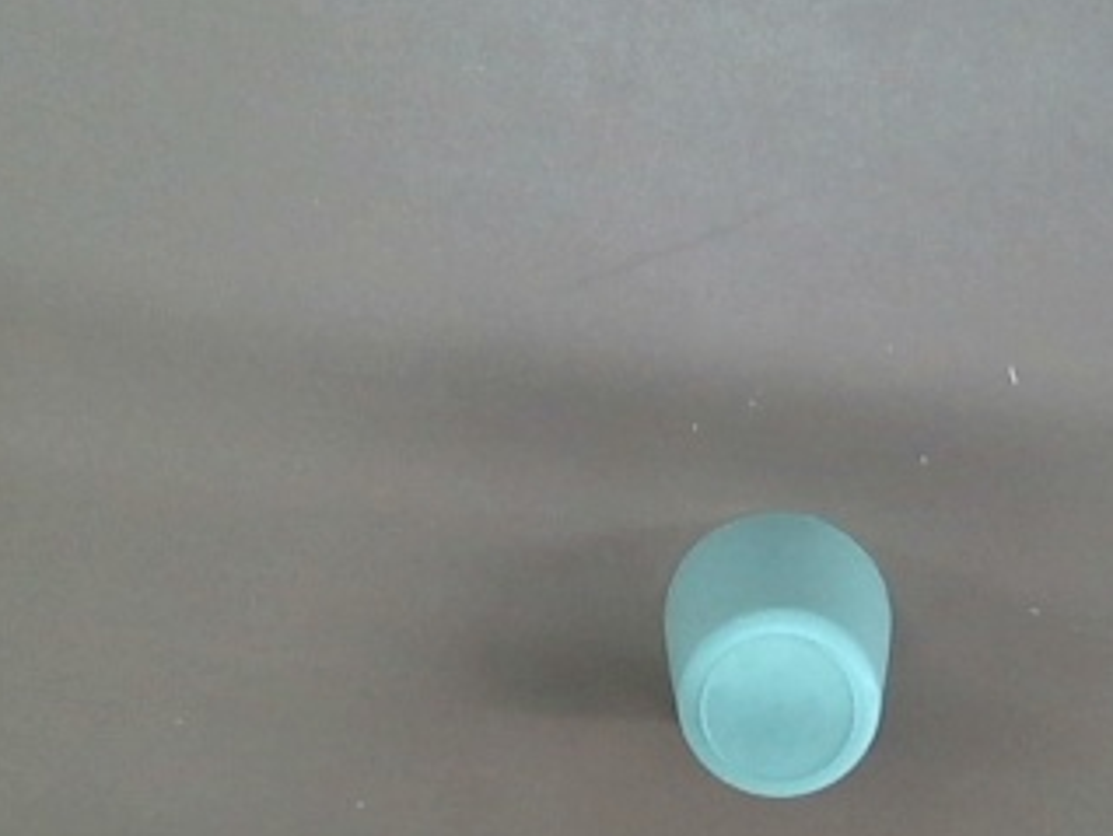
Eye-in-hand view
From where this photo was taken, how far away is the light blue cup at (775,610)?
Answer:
Roughly 38.1 centimetres from the viewpoint.
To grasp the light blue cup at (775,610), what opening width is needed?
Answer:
Around 6.3 centimetres, I'd say.
